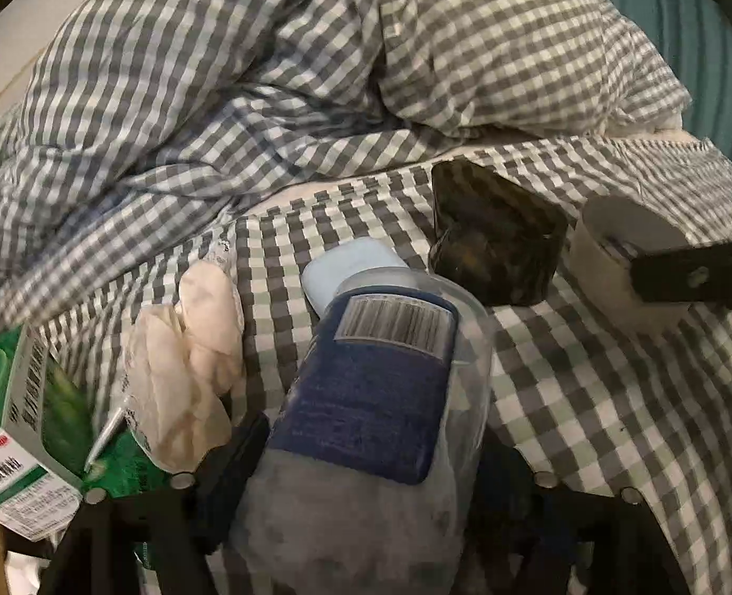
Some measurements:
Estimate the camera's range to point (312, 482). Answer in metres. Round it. Approx. 0.07m
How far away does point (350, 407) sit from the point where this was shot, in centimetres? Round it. Approx. 8cm
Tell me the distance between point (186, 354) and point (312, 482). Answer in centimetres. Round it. Approx. 8cm
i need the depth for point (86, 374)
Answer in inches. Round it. Approx. 6in
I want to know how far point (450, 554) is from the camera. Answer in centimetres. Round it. Approx. 6cm
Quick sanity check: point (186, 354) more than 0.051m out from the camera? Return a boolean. True
